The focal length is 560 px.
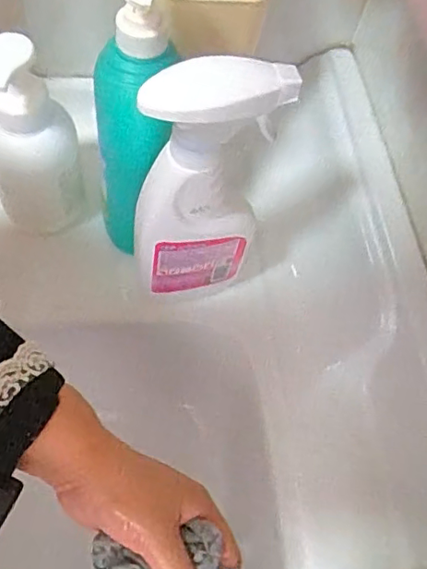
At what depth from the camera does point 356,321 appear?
49.1cm

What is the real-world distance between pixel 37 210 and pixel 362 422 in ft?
1.143

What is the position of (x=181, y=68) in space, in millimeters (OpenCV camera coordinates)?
(-18, -123, 307)

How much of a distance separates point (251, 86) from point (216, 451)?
0.337 m

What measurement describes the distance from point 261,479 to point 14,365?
10.39 inches

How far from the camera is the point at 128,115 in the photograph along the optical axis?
410 millimetres

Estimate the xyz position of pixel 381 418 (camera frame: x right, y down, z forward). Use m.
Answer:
(0.138, 0.110, 0.485)

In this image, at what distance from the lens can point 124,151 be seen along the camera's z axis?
17.72 inches

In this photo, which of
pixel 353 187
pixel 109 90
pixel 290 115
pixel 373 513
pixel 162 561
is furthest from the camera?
pixel 290 115

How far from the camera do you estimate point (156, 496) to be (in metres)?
0.348

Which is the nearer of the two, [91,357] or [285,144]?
[91,357]

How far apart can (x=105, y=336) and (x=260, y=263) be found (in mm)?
168

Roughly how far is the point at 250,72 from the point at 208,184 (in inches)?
3.20

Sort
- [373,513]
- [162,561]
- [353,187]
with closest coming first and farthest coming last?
[162,561]
[373,513]
[353,187]

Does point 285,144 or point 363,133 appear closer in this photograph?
point 363,133

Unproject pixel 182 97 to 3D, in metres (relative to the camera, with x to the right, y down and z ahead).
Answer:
(-0.017, -0.103, 0.299)

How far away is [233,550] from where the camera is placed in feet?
1.162

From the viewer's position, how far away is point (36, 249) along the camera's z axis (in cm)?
54.0

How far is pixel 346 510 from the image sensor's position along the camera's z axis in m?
0.475

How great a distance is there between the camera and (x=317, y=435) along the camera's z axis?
501mm

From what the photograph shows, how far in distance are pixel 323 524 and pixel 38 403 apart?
265 millimetres

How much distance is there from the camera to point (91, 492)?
34.0 centimetres

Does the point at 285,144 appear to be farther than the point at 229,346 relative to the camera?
Yes
